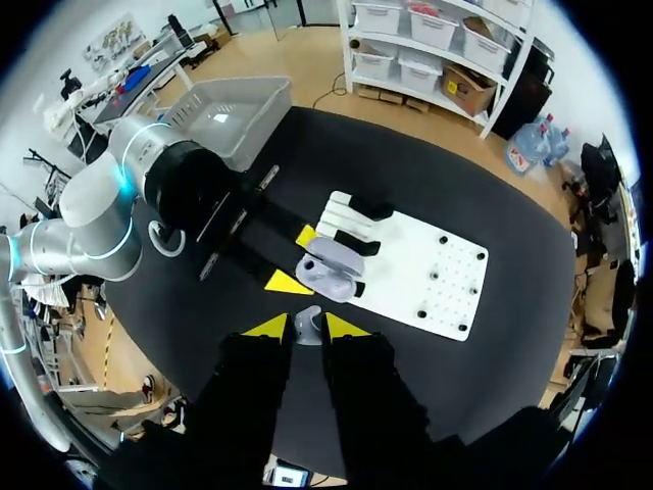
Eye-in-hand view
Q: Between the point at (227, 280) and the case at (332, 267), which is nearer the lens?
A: case at (332, 267)
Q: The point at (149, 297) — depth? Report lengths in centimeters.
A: 35.2
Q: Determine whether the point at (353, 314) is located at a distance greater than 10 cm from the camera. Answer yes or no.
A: Yes.
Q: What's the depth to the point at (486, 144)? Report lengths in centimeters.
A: 114.2
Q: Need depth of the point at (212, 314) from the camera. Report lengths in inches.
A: 12.8
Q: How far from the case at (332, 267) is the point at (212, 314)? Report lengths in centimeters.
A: 26.9
